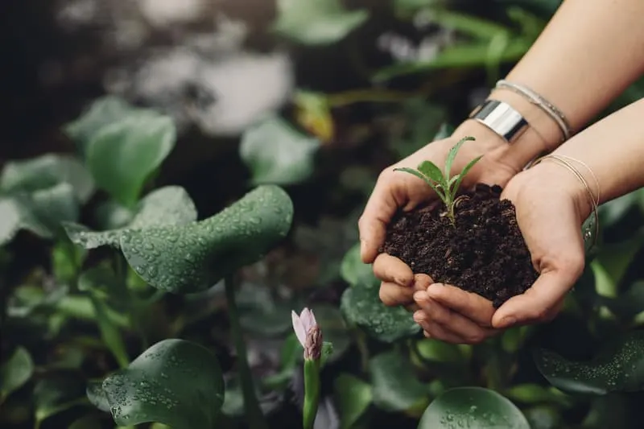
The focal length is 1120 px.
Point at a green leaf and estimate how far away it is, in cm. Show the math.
Position in the image: (209, 243)
Endpoints: (135, 270), (291, 212)
Apparent span = √((291 - 135)² + (270 - 212)²) = 166 px
Actual span ≈ 10.2 cm
Depth = focal length · actual span / apparent span = 1120 · 10.2 / 166 = 68.8 cm
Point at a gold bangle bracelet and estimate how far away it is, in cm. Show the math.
Position in the image: (588, 190)
Endpoints: (563, 155), (596, 241)
Apparent span = √((596 - 563)² + (241 - 155)²) = 92 px
Actual span ≈ 5.7 cm
Depth = focal length · actual span / apparent span = 1120 · 5.7 / 92 = 69.4 cm
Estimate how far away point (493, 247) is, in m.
0.665
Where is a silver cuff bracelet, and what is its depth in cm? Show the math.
Position in the image: (501, 119)
Endpoints: (476, 107), (524, 130)
Apparent span = √((524 - 476)² + (130 - 107)²) = 53 px
Actual span ≈ 3.5 cm
Depth = focal length · actual span / apparent span = 1120 · 3.5 / 53 = 74.0 cm
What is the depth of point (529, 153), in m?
0.745
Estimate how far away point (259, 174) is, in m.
0.866
